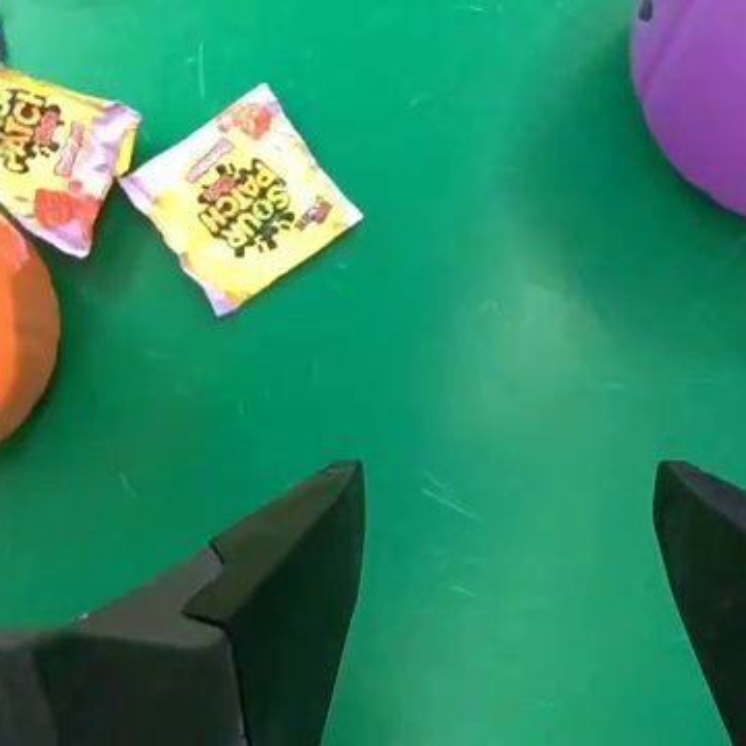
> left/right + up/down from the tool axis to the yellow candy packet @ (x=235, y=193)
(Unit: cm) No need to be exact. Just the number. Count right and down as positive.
-11, -3
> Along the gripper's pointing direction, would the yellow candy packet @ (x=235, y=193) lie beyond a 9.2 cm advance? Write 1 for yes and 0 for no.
1
